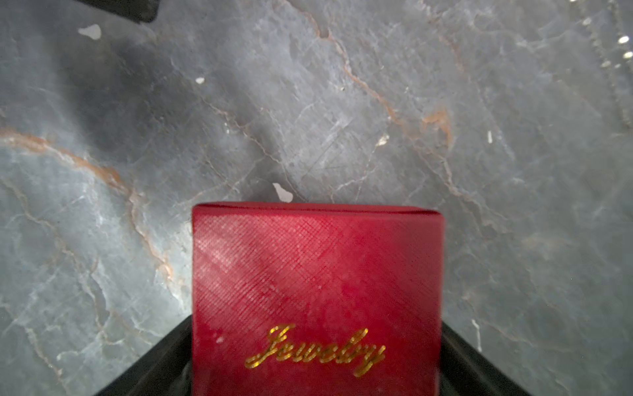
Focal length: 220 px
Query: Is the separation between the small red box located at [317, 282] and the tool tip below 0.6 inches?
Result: no
